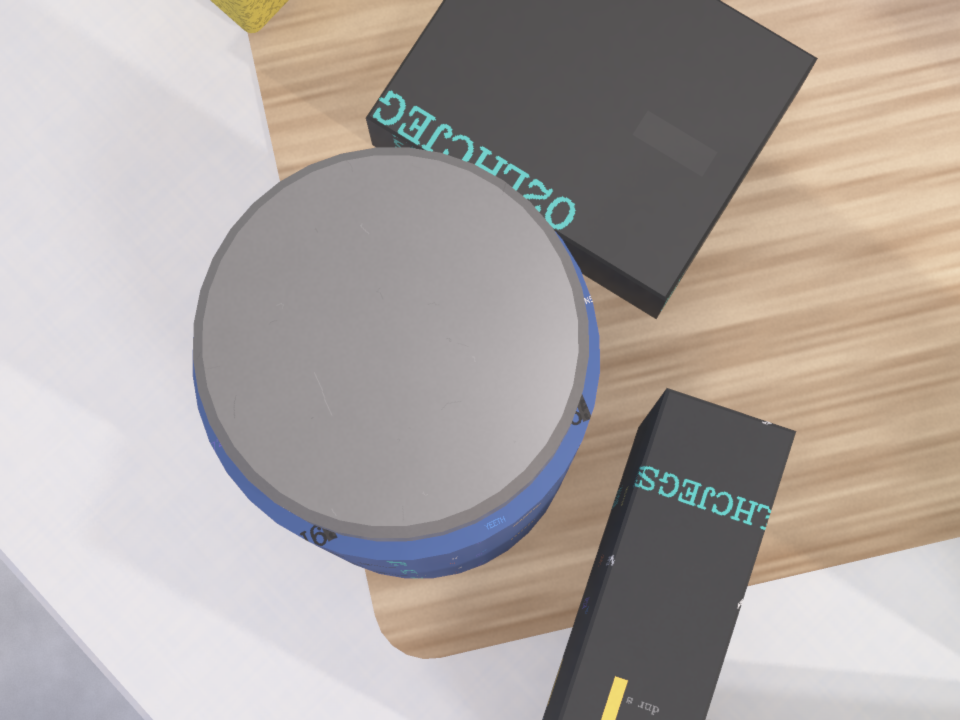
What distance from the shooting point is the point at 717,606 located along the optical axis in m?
0.372

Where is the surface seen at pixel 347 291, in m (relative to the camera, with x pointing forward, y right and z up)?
(0.317, -0.024, 0.012)

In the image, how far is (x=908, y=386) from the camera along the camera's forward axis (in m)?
0.455

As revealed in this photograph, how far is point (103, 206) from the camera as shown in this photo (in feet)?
1.525

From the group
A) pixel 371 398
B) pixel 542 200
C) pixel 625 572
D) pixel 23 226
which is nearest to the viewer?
pixel 371 398

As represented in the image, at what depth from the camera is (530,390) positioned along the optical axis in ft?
1.031

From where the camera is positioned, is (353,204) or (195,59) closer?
(353,204)

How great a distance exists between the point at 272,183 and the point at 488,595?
4.76 inches

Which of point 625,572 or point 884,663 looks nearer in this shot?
point 625,572

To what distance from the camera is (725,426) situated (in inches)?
14.88

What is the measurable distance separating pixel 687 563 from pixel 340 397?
3.83 inches

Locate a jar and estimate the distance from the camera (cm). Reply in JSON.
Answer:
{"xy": [396, 360], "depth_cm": 31.5}

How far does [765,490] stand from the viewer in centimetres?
37.6

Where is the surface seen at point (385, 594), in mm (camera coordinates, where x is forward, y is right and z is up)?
(448, -24, -59)

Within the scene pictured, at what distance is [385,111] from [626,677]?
155mm

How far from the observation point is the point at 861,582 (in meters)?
0.449

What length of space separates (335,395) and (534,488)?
0.139 ft

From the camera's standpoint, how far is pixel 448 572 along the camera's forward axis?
422 millimetres
